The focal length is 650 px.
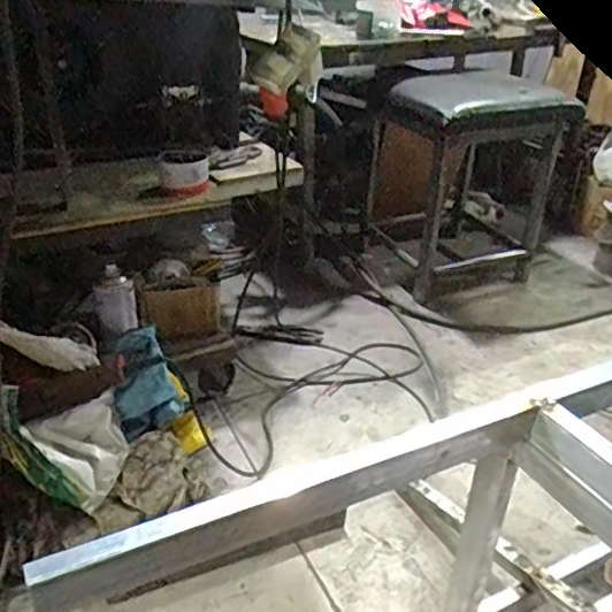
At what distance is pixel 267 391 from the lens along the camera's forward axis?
50.44 inches

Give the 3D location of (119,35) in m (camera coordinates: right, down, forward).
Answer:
(-0.276, -0.400, 0.966)

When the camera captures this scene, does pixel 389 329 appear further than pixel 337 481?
Yes

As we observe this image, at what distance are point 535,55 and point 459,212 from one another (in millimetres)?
791

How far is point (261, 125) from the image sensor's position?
54.11 inches

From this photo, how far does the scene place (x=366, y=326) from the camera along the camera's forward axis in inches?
57.86

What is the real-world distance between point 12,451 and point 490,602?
653mm

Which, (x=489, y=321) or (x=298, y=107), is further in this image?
(x=489, y=321)

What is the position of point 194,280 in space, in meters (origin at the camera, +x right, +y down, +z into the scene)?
(-0.197, -0.046, 1.163)

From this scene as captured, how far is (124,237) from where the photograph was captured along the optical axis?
1.009m

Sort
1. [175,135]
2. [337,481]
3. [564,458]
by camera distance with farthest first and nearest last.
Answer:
1. [175,135]
2. [564,458]
3. [337,481]

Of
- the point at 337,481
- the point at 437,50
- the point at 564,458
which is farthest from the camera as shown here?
the point at 437,50

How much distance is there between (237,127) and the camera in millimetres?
1322

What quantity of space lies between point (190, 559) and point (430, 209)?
46.45 inches

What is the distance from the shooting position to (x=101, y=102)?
1039 millimetres

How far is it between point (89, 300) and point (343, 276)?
722mm

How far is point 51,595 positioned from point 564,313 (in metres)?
1.361

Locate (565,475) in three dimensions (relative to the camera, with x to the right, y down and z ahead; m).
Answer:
(0.232, 0.152, 0.585)

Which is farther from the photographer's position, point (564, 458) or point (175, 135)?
point (175, 135)

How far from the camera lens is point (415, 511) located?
1046 mm

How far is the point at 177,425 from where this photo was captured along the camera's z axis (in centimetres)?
112.6

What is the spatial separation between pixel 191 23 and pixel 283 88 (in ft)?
0.926

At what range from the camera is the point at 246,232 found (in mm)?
1633
